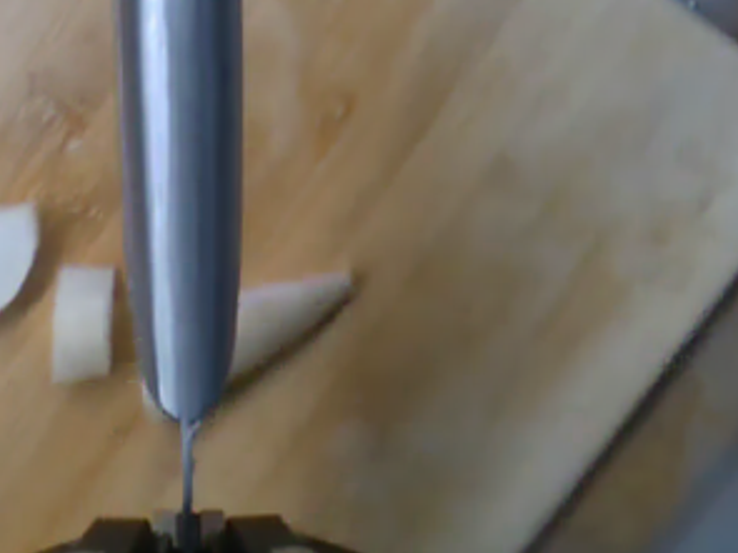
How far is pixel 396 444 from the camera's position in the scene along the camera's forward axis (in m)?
0.338

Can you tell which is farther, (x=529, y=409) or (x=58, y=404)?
(x=529, y=409)

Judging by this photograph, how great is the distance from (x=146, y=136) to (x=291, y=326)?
0.179 metres

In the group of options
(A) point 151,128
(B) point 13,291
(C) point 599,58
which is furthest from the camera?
(C) point 599,58

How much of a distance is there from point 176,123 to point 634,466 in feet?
0.853

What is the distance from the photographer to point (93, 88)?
0.988ft

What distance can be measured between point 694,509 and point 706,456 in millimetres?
17

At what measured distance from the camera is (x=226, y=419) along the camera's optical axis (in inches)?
12.90

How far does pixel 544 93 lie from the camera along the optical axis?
32.3 centimetres

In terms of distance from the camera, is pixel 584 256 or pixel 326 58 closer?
pixel 326 58

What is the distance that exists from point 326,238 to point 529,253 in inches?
2.29

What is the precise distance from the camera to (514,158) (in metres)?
0.326

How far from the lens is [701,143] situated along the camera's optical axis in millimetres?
334

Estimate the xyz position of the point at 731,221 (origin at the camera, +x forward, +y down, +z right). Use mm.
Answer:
(340, -16, 102)

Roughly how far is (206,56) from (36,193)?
17.7cm

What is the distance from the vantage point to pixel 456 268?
33.0 centimetres

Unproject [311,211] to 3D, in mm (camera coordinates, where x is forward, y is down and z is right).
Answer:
(319, -18, -16)

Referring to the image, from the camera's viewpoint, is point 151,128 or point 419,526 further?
point 419,526

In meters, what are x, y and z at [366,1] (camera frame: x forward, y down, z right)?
(0.309, -0.075, -0.001)

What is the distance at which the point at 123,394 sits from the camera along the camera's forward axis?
1.050 ft

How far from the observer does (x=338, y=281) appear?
323 mm

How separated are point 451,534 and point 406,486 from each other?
20 mm

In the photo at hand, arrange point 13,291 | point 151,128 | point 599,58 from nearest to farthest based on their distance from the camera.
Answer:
point 151,128
point 13,291
point 599,58
